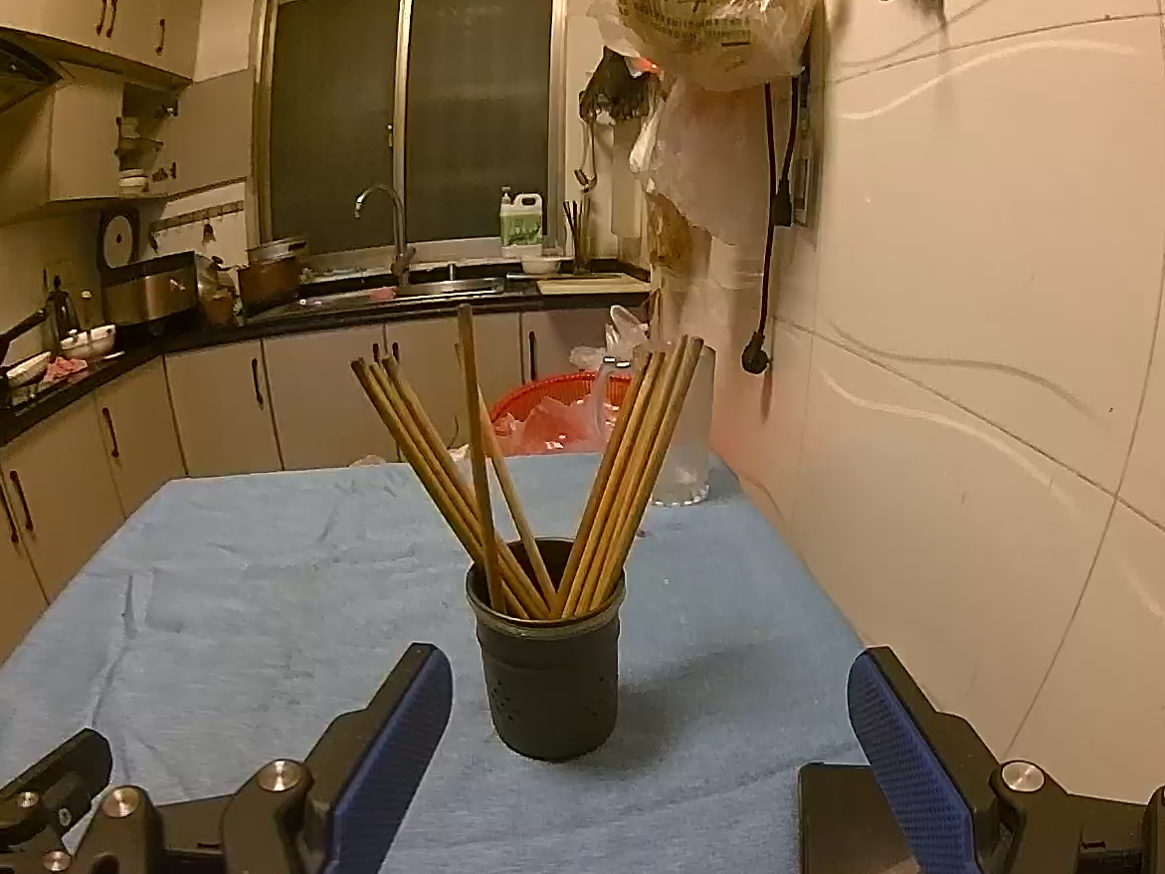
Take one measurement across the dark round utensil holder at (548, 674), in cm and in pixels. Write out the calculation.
Real size ≈ 6.9 cm
Edge pixels: (483, 662), (618, 668)
Apparent size = sqrt((618 - 483)^2 + (668 - 662)^2) = 135 px
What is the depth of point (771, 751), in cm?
31.8
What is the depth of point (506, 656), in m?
0.28
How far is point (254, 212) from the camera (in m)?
1.69
